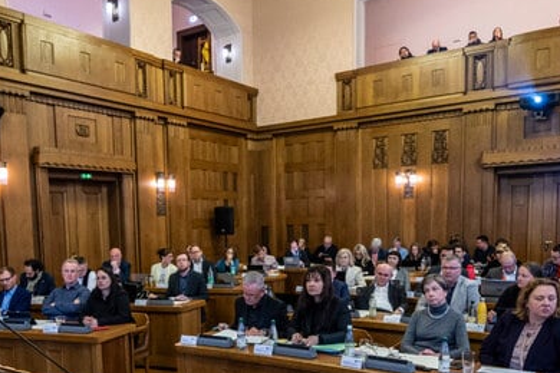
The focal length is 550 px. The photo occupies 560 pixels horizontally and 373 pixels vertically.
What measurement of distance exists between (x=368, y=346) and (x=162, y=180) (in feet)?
23.2

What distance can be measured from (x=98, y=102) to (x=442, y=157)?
6345 mm

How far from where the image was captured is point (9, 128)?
295 inches

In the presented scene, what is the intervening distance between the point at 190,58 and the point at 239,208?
436 centimetres

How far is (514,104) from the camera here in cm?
1029

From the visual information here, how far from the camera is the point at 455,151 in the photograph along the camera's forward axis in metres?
10.8

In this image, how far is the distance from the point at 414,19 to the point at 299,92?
289 centimetres

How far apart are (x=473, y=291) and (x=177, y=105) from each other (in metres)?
6.92

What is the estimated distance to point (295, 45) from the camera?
491 inches

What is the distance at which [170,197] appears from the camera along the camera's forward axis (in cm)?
1022

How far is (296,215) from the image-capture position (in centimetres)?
1238

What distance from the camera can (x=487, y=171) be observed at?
1044 centimetres

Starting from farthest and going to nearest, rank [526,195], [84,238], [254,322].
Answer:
[526,195]
[84,238]
[254,322]

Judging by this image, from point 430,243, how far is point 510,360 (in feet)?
22.6

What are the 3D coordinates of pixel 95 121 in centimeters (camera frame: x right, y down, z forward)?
(-303, -101, 892)

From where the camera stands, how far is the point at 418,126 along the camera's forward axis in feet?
36.6

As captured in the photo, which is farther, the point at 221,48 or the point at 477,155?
the point at 221,48

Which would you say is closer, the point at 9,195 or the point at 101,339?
the point at 101,339

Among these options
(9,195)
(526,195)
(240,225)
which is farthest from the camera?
(240,225)

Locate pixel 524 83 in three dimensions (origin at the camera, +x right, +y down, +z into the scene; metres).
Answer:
(4.13, -1.64, 10.20)

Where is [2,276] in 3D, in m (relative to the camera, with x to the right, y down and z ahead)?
(-3.04, 0.99, 5.64)

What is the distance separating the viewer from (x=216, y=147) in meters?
11.7
